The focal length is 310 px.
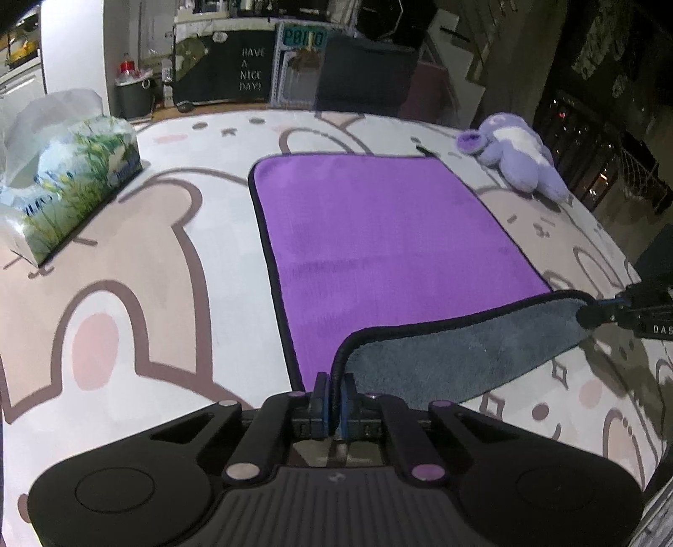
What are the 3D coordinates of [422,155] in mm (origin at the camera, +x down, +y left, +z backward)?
(-233, -135, -431)

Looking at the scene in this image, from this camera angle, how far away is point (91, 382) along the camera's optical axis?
16.2cm

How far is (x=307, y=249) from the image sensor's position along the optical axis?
257 mm

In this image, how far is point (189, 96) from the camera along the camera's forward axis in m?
1.45

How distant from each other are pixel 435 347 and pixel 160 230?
0.821 ft

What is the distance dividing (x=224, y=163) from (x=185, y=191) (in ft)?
0.22

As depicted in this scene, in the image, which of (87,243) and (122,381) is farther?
(87,243)

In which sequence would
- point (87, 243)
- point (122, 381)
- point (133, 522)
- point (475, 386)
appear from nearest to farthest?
point (133, 522) → point (122, 381) → point (475, 386) → point (87, 243)

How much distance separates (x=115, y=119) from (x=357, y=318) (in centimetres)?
34.7

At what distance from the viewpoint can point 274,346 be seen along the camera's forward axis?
0.21 metres

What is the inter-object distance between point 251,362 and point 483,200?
374 mm

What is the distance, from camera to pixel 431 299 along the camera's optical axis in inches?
9.91

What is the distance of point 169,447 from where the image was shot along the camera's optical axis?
0.07 m

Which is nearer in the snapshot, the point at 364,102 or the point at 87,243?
the point at 87,243

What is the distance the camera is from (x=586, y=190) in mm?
1915

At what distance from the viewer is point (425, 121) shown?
1.76 metres

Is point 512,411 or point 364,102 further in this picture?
point 364,102

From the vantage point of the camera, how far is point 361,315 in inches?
8.98

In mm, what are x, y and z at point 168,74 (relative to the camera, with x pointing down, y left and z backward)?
(-1449, 1039, -1338)

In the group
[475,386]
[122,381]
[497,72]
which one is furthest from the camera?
[497,72]

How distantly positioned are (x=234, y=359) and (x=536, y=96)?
3.15 meters

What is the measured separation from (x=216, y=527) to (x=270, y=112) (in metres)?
0.53

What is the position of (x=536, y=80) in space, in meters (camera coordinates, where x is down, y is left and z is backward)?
(-2.014, -1.779, -1.793)
